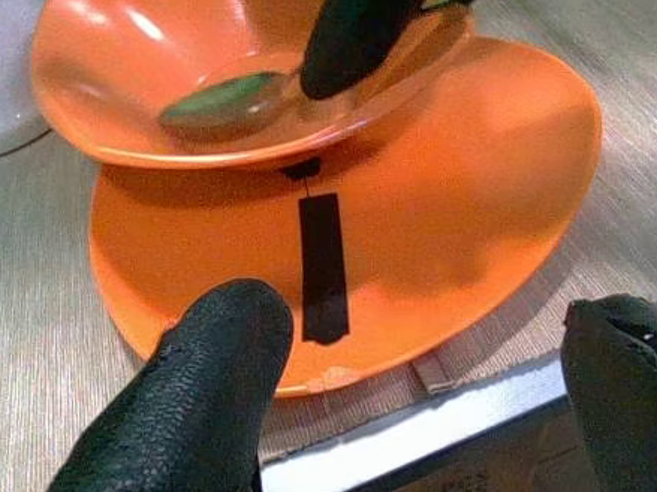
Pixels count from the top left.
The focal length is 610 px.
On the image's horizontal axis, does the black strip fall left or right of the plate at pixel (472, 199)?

left

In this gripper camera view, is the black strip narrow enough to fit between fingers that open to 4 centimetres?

yes

